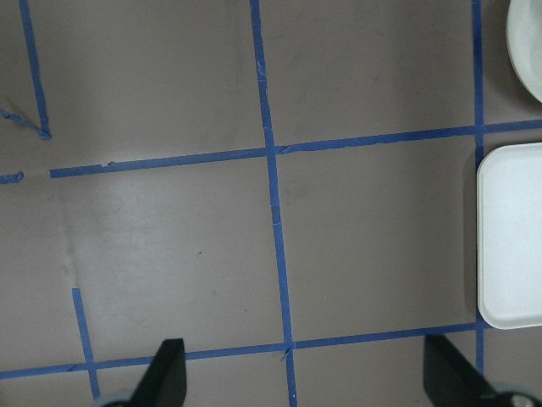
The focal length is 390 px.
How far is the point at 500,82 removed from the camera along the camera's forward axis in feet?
1.440

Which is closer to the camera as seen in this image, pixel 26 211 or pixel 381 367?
pixel 26 211

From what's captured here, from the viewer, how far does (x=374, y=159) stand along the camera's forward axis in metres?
0.450

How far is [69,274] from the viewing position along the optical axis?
46.4cm

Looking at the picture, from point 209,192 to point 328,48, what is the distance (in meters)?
0.206

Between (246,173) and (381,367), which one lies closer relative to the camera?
(246,173)

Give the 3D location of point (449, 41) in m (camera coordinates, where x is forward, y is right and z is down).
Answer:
(0.431, 0.193, -0.177)

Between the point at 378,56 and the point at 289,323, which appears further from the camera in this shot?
the point at 289,323

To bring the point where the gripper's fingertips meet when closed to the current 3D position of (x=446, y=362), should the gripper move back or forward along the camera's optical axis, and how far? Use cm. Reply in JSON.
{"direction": "back", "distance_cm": 3.4}

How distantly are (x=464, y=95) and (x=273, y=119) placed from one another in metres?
0.216

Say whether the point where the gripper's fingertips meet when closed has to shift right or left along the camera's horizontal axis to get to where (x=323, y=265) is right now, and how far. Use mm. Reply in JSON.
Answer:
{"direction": "right", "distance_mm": 49}

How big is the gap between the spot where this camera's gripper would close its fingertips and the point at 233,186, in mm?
307

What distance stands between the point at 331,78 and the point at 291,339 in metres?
0.313

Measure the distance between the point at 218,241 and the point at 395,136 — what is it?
0.779 ft

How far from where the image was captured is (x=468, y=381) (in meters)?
0.113

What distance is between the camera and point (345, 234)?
0.465 meters

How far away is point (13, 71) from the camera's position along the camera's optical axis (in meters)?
0.426

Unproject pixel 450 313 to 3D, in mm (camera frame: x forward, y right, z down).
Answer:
(484, 219, 135)

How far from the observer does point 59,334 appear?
0.478m

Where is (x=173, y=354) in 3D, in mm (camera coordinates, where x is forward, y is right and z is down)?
(131, -33, 50)

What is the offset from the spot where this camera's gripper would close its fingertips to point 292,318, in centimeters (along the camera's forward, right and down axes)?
(32.1, 1.2, 8.3)

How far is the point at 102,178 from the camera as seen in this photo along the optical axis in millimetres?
447

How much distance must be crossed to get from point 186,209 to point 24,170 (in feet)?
0.613

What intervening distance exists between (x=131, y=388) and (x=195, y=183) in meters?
0.272

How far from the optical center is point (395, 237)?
0.467 metres
